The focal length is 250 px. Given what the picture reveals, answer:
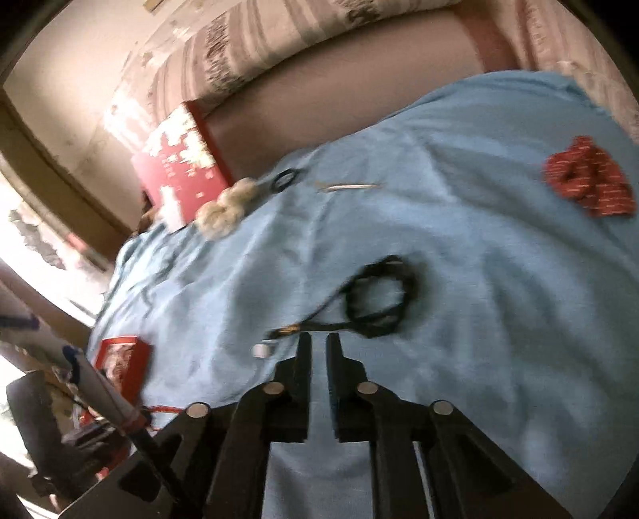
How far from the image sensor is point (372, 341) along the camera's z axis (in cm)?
16.0

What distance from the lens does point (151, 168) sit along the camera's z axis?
0.432 m

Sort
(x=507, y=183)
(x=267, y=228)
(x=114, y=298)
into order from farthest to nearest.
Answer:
1. (x=114, y=298)
2. (x=267, y=228)
3. (x=507, y=183)

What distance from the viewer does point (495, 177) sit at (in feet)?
0.527

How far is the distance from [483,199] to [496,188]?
24 millimetres

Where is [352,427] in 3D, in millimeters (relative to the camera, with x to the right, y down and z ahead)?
(11, 46, 64)

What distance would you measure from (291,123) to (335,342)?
1.463 ft

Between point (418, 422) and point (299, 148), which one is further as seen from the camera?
point (299, 148)

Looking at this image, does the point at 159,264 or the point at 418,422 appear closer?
the point at 418,422

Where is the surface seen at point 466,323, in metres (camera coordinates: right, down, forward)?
(0.092, 0.029, 0.128)

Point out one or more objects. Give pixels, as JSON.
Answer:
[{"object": "cord", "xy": [380, 298]}, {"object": "red dotted scrunchie", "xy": [587, 182]}]

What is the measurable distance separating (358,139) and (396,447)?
0.383m

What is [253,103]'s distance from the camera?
38.8cm

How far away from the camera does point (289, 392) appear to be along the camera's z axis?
0.078m

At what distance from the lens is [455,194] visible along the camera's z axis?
16.6 cm

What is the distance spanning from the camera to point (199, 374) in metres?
0.224

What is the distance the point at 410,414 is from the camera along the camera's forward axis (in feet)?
0.214

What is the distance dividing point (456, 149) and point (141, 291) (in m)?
0.614
